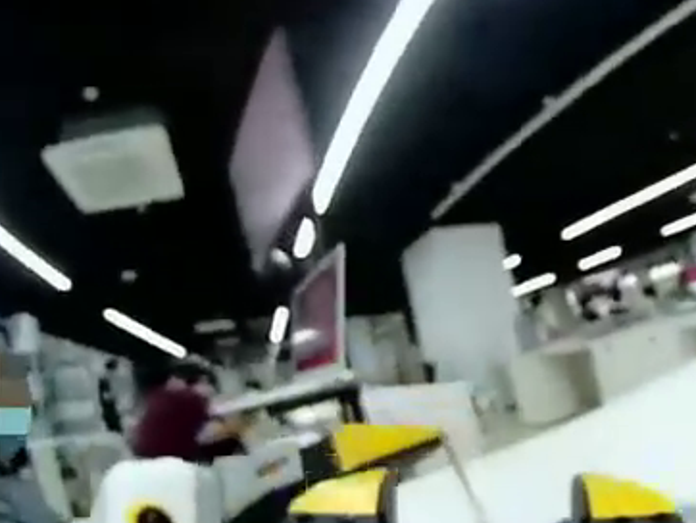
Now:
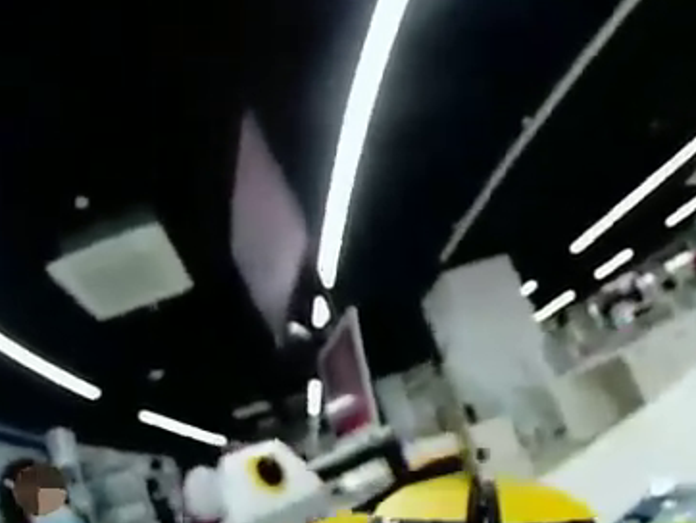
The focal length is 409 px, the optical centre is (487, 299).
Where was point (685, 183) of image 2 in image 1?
[689, 198]
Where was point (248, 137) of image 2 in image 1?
[272, 58]
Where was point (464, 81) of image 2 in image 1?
[497, 47]
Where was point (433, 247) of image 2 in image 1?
[428, 202]
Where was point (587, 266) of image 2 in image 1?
[573, 254]
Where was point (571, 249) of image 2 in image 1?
[563, 234]
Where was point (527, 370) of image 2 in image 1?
[494, 341]
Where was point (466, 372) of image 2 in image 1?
[434, 330]
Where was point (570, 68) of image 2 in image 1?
[605, 59]
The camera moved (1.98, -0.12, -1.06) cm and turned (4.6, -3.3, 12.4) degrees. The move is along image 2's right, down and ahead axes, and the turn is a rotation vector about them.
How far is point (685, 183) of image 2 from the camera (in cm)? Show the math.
In image 1: (689, 198)
Lens distortion: too large to triangulate
Depth by eye ~ 479.4 cm
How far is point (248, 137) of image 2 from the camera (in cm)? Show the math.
In image 1: (272, 58)
Lens distortion: too large to triangulate
Depth by eye ~ 68.7 cm
